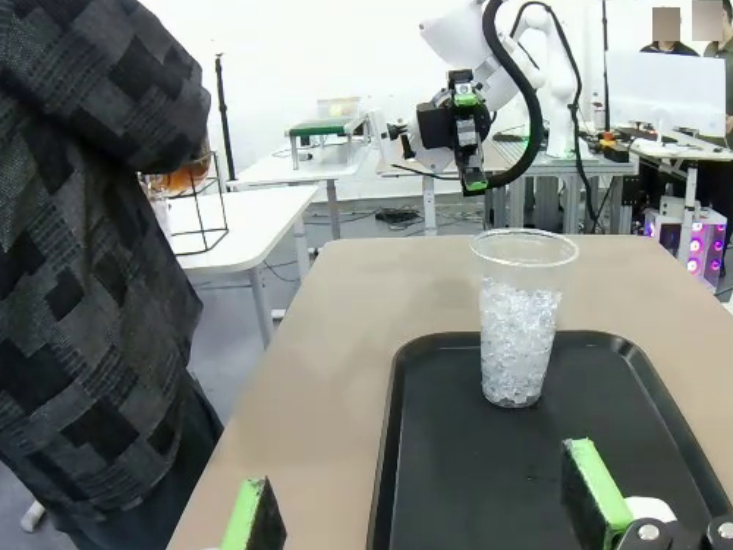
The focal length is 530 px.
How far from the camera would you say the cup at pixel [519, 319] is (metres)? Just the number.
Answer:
0.416
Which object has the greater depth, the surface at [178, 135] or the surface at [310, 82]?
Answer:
surface at [310, 82]
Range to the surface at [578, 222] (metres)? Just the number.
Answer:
2.491
